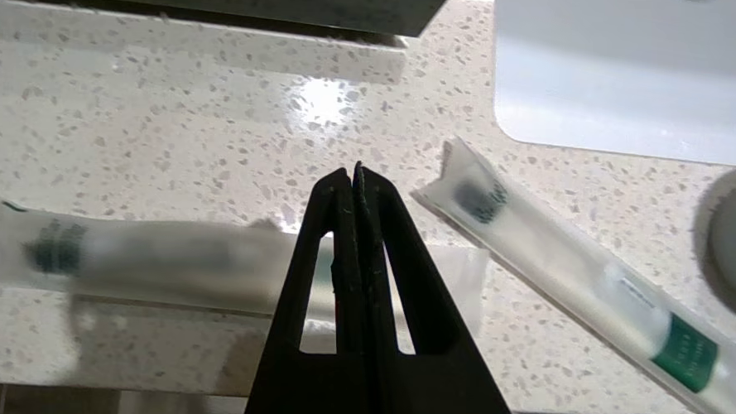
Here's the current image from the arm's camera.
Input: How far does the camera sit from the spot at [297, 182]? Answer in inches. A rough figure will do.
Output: 10 inches.
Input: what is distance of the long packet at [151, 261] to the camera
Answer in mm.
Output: 220 millimetres.
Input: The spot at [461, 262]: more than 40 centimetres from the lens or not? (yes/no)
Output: No.
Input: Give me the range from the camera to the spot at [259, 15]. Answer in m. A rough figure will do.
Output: 0.24 metres.
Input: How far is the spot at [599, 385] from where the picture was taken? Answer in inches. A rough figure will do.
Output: 10 inches.
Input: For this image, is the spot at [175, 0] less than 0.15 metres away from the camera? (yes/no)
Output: No.
